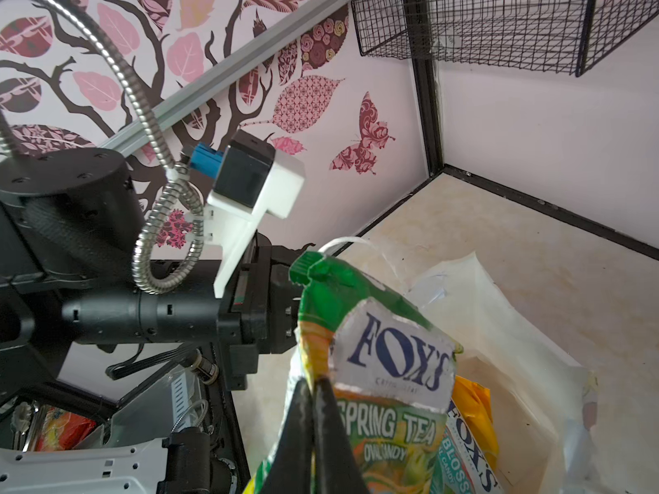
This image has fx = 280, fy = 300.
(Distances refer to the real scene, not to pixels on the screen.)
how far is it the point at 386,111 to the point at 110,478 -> Close to 75.1 cm.
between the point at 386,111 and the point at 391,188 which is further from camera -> The point at 391,188 is the farther one.
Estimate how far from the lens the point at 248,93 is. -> About 49.1 cm.
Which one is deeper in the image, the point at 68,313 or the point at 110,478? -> I think the point at 110,478.
